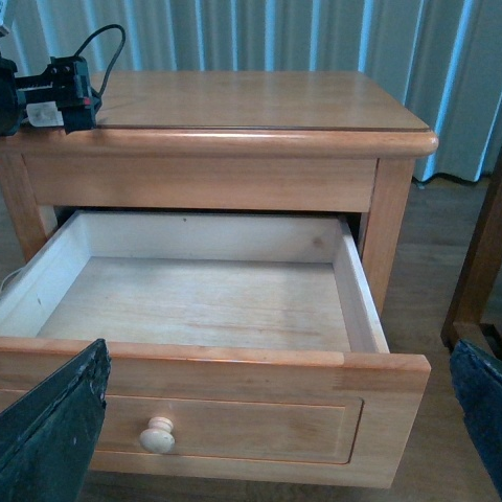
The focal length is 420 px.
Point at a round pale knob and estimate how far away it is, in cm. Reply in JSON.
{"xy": [156, 433], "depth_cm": 29.5}
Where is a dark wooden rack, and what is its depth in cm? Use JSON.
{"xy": [494, 231], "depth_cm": 68.9}
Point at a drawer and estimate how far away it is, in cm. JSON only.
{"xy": [207, 298], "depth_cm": 49.2}
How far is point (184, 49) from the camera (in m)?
1.355
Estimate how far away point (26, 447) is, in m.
0.066
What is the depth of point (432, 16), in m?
1.271
